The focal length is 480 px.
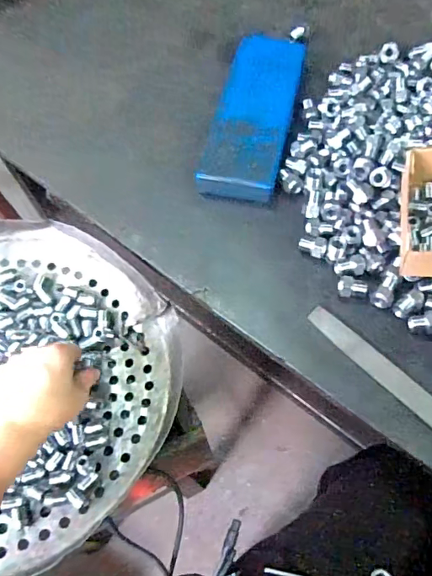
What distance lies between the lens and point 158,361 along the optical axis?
1.743ft

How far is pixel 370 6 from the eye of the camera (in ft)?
2.38

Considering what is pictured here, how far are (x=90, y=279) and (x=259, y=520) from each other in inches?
24.50

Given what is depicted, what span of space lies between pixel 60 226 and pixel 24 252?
0.05 meters

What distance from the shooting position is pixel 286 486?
3.124 ft

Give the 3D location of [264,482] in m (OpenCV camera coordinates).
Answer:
(0.100, 0.409, 0.961)

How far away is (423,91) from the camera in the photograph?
590 mm

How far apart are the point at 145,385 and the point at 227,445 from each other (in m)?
0.55

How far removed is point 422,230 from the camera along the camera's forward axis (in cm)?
46.7

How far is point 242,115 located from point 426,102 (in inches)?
8.85

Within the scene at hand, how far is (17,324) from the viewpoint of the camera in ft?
1.83

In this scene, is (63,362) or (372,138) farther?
(372,138)

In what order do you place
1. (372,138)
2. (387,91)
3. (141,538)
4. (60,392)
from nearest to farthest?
(60,392), (372,138), (387,91), (141,538)

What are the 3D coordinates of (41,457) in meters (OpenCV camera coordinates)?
(-0.171, 0.170, 0.481)

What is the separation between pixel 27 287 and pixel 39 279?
1.6 cm

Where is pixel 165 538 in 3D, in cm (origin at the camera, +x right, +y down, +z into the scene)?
(-10.1, 50.5, 93.5)

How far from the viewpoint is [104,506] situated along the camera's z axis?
458 millimetres

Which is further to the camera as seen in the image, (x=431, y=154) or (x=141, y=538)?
(x=141, y=538)

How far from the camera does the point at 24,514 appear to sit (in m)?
0.46

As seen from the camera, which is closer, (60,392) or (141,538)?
(60,392)

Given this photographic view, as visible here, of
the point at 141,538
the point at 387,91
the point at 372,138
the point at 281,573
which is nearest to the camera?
the point at 281,573

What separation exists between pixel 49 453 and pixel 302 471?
632 millimetres

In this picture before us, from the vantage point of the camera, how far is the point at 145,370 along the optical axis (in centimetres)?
53.4
